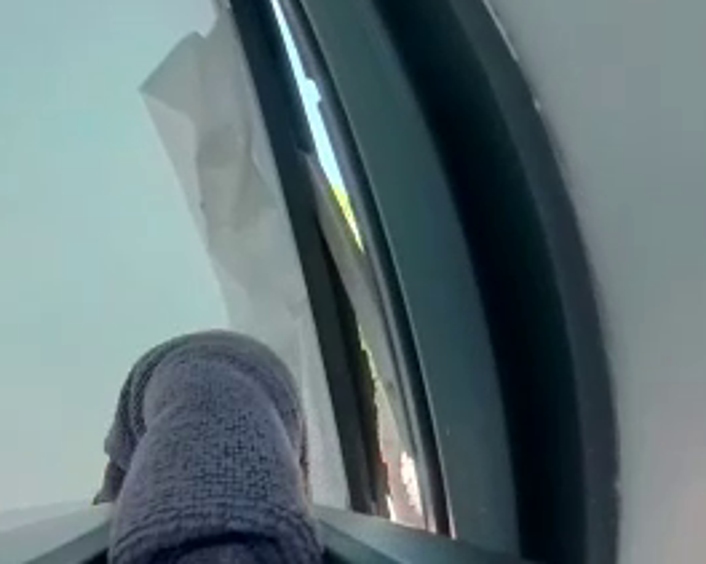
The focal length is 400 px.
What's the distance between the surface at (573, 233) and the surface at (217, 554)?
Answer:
14.8 cm
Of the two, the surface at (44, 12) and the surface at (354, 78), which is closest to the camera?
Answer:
The surface at (354, 78)
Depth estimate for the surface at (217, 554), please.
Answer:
5.8 cm
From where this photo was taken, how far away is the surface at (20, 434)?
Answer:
25.1 cm
